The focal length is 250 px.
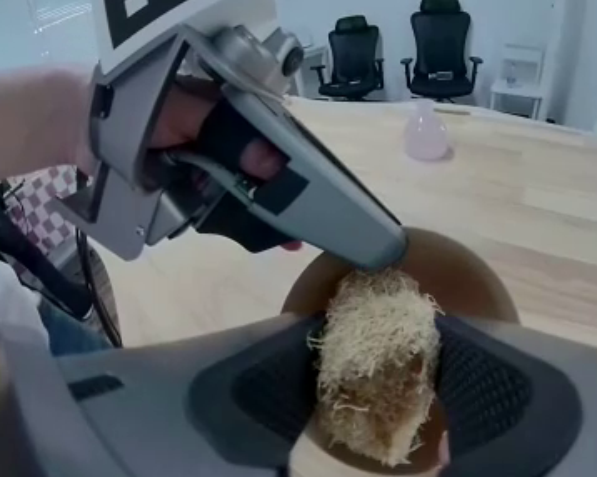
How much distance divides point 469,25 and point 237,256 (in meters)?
2.425

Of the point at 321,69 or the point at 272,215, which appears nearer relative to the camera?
the point at 272,215

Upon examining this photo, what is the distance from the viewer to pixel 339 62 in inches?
82.49

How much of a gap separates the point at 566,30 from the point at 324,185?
7.187 ft

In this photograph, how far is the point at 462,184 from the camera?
0.291 m

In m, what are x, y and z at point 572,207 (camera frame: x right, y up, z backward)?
(0.340, 0.023, -0.192)

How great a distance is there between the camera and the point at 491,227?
9.05 inches

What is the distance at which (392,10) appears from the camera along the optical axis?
1.594 meters

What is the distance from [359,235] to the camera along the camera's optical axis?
0.103m

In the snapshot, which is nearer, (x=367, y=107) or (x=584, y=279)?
(x=584, y=279)

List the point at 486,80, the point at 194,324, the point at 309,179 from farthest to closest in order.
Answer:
the point at 486,80
the point at 194,324
the point at 309,179

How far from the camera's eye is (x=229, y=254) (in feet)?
1.135

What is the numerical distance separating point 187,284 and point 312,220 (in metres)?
0.281

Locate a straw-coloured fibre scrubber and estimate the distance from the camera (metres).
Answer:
(371, 357), 0.077 metres

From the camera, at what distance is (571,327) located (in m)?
0.131

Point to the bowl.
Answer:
[469,274]

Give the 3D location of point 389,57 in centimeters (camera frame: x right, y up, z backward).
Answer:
(78.6, 175.8, -192.2)

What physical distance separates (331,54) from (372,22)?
58.1 centimetres

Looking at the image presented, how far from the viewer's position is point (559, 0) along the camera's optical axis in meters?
0.536
